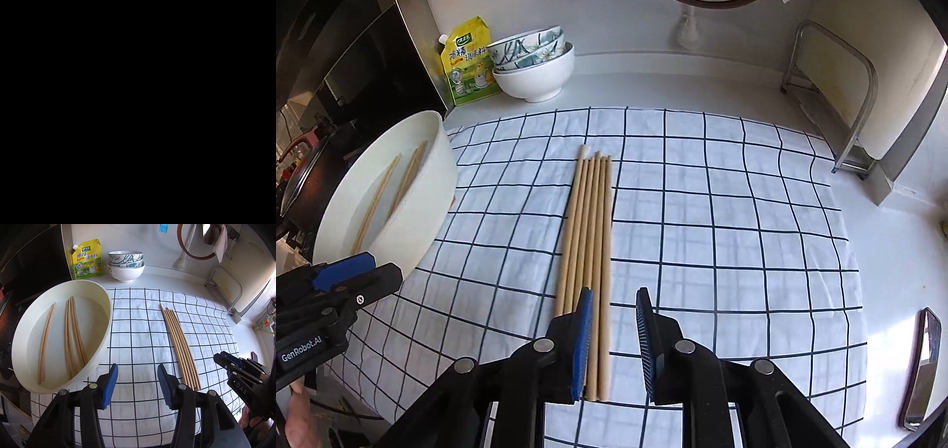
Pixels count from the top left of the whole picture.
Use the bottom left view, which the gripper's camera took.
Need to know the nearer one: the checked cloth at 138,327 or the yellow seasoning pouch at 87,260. The checked cloth, by the look of it.
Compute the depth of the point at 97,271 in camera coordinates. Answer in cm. It's roughly 35.4 centimeters from the lens.
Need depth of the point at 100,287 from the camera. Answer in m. Roughly 0.209 meters from the viewpoint.
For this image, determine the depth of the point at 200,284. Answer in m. The point at 200,284 sits about 0.447 meters away.
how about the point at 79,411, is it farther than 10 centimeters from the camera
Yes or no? yes
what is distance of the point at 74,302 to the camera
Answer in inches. Looks like 9.9 inches.
